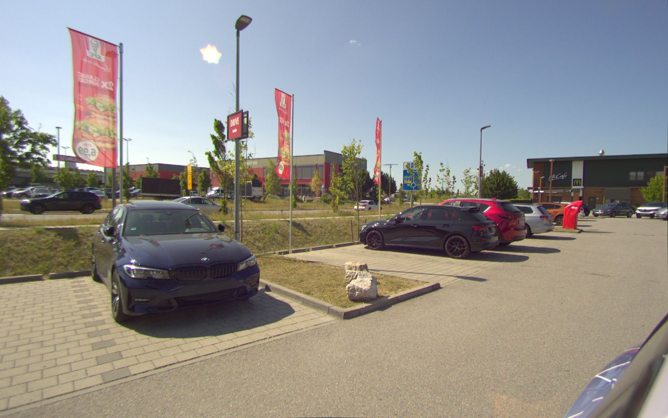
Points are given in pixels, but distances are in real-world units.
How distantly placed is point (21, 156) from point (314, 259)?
8.20m

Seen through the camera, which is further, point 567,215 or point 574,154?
point 574,154

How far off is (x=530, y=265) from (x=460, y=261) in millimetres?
1543

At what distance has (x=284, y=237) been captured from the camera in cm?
1857

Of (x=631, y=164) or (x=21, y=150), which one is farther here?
(x=631, y=164)

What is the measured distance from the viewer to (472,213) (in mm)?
9422

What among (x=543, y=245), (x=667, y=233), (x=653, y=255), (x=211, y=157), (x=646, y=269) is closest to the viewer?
(x=646, y=269)

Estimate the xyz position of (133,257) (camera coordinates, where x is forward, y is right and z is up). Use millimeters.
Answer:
(4163, -2364, -609)

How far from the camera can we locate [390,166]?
5581cm

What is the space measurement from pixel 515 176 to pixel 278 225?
195 ft

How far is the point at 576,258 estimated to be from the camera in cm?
913

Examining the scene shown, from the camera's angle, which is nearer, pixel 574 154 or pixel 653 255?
pixel 653 255

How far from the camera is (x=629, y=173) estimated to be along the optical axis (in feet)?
196

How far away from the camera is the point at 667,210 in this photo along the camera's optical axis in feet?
97.9

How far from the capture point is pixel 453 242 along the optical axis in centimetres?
979

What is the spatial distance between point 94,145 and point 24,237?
455cm

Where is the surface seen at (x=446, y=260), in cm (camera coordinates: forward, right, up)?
(899, 306, -138)

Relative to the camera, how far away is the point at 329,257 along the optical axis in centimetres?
929

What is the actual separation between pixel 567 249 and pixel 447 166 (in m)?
19.2

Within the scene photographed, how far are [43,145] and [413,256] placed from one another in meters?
10.8

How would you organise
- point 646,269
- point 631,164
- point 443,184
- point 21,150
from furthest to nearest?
point 631,164 → point 443,184 → point 21,150 → point 646,269

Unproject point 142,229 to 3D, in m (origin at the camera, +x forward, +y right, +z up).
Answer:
(5.97, -3.23, -0.41)

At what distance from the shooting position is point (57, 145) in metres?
9.84
